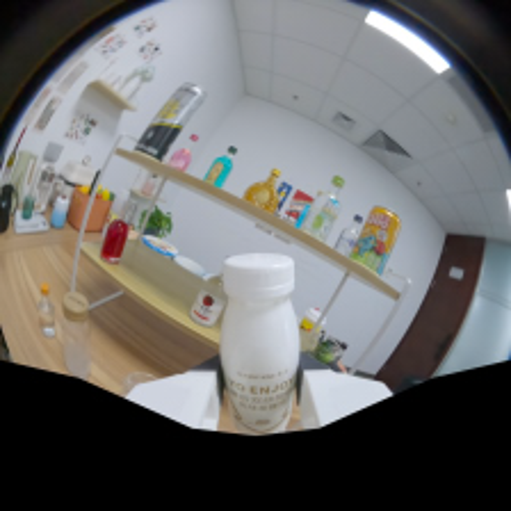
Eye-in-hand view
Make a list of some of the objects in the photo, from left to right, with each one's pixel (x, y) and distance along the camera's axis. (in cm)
- red bottle: [115, 238], 24.5 cm
- black and silver can: [163, 131], 22.3 cm
- pink bottle: [181, 158], 33.5 cm
- clear bottle with lid: [206, 309], 24.7 cm
- teal bottle: [220, 169], 33.5 cm
- golden glass bottle: [263, 195], 34.3 cm
- clear bottle with lid: [318, 224], 23.5 cm
- clear bottle green cap: [336, 181], 24.1 cm
- clear bottle with lid: [347, 238], 33.3 cm
- yellow orange can: [377, 238], 22.8 cm

